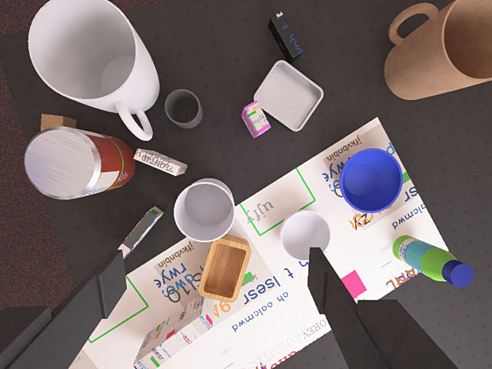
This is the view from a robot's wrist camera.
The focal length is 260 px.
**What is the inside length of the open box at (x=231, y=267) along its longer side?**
approx. 7 centimeters

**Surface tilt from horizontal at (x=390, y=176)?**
approx. 59 degrees

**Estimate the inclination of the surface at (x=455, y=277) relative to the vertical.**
approx. 89 degrees

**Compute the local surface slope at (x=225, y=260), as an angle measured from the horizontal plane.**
approx. 0 degrees

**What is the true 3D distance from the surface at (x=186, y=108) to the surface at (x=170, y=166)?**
approx. 11 centimeters

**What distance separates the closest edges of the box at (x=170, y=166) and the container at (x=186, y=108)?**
approx. 5 centimeters

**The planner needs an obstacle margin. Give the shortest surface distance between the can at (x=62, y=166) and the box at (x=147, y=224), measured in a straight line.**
approx. 5 centimeters

